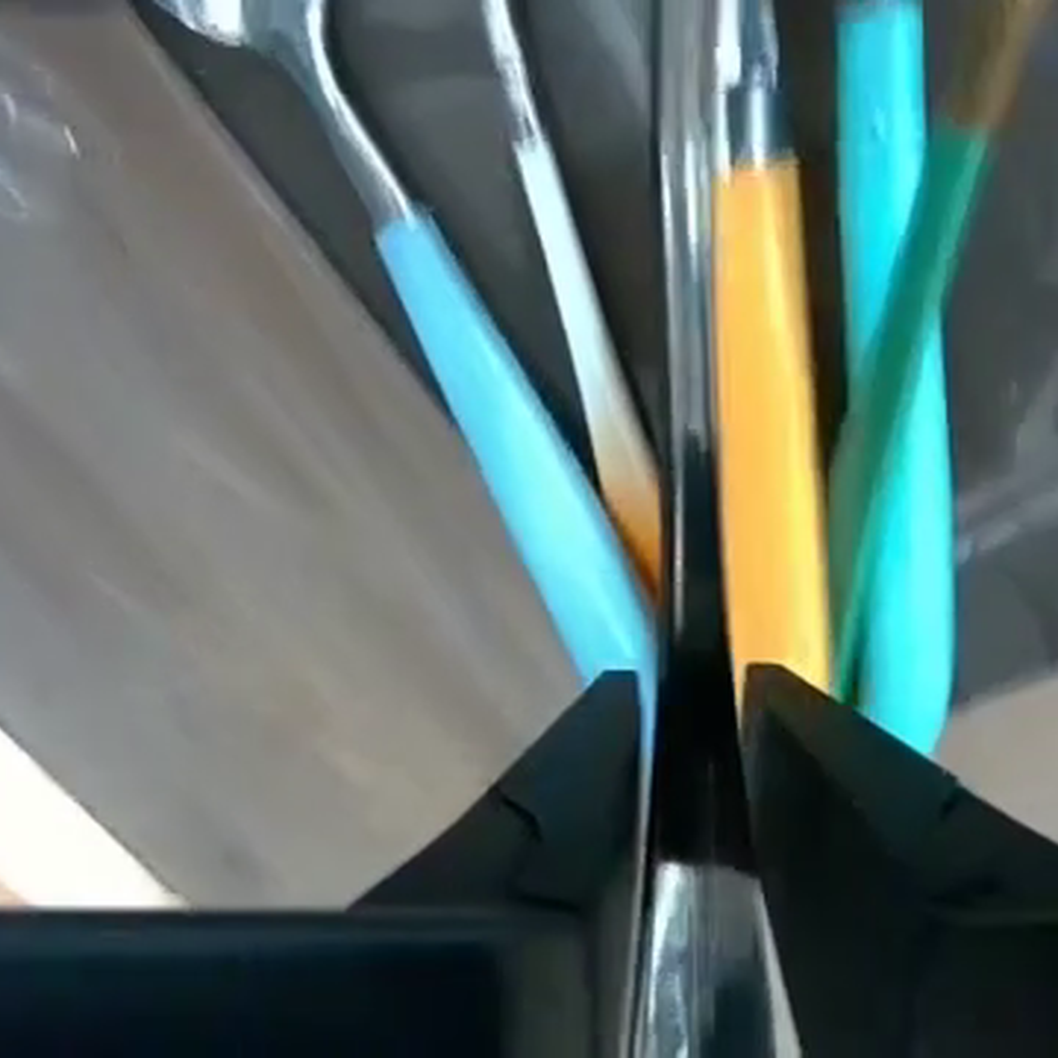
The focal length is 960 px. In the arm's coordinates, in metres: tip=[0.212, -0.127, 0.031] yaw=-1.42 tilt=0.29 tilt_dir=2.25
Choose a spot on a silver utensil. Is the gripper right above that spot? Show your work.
Silver utensil: at (689, 351)
Spot straight below the gripper: (709, 633)
Offset right in the picture ≈ -0.006 m
Offset up in the picture ≈ 0.032 m
Picture right, in the arm's axes = (cos(yaw), sin(yaw)) = (cos(-1.42), sin(-1.42)) = (0.150, -0.989)
Picture up, in the arm's axes = (-sin(yaw), cos(yaw)) = (0.989, 0.150)
Move = offset right × picture right + offset up × picture up = -0.006 × (0.150, -0.989) + 0.032 × (0.989, 0.150) = (0.031, 0.011) m
Goal = tip + move = (0.212, -0.127) + (0.031, 0.011) = (0.243, -0.116) m
Distance to move = √(0.031² + 0.011²) = 0.033 m
Lined up (within 0.02 m)? 0.033 ≥ 0.02, so no
